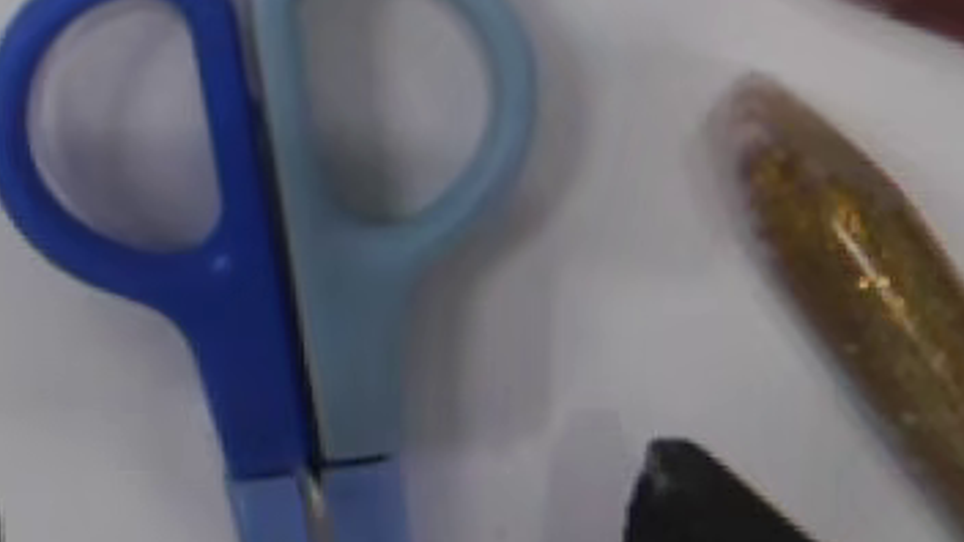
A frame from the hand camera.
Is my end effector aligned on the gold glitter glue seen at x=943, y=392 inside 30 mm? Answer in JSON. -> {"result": false}
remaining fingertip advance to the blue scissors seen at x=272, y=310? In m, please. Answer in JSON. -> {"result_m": 0.019}
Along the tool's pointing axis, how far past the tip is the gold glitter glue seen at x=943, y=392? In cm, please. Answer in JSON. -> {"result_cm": 0.8}
